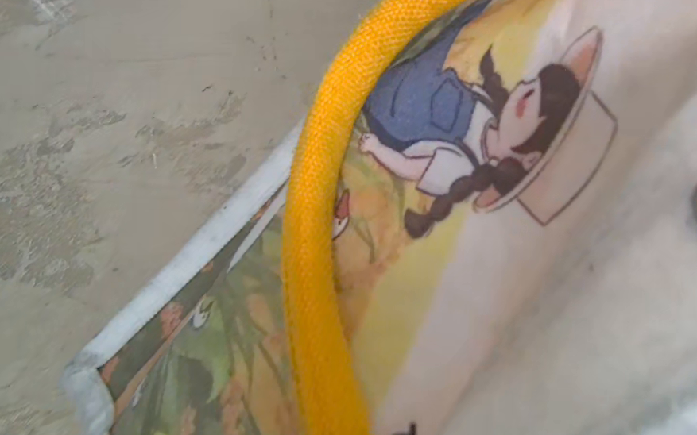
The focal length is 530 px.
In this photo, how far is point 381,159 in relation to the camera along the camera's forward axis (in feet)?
0.552

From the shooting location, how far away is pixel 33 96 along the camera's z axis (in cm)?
42.9

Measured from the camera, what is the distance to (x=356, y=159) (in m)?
0.170

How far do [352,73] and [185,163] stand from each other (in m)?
0.222

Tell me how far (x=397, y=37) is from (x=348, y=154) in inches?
1.64

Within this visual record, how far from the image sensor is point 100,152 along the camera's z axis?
0.396 m

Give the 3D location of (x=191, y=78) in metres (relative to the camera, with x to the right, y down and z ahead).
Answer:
(-0.110, -0.096, 0.404)

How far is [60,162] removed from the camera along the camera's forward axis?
0.400 m

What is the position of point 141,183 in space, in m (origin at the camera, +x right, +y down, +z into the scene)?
(-0.131, -0.023, 0.380)

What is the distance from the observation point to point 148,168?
383 mm

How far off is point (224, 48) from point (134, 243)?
145 millimetres

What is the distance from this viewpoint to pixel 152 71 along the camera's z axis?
1.362 ft

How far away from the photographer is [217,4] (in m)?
0.428

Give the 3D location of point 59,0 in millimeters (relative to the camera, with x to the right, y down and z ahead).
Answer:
(-227, -166, 464)

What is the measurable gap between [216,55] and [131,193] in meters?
0.110

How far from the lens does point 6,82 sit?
17.32 inches
